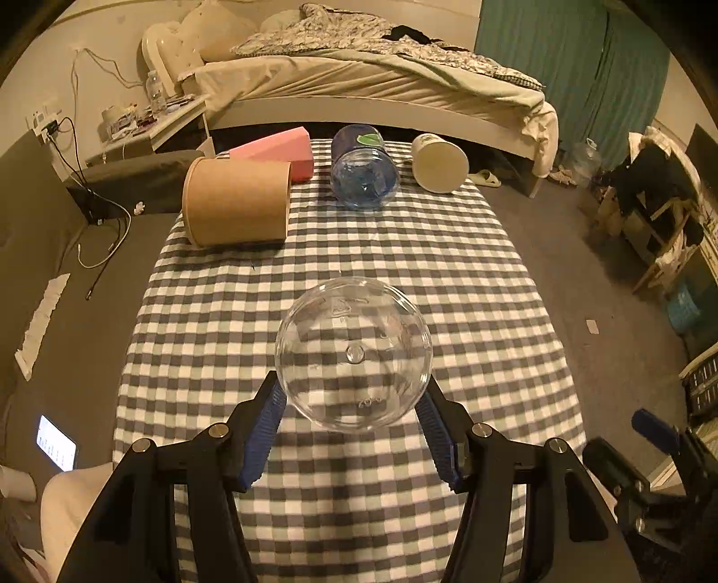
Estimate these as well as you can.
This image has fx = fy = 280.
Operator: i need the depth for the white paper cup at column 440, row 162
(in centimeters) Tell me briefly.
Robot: 28.6 centimeters from the camera.
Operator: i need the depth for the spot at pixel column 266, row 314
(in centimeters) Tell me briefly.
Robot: 21.1 centimeters from the camera.
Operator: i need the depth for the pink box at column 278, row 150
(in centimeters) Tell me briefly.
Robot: 27.0 centimeters from the camera.
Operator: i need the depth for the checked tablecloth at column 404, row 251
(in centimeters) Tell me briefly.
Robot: 25.6 centimeters from the camera.
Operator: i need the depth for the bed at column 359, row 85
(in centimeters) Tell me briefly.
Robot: 93.3 centimeters from the camera.
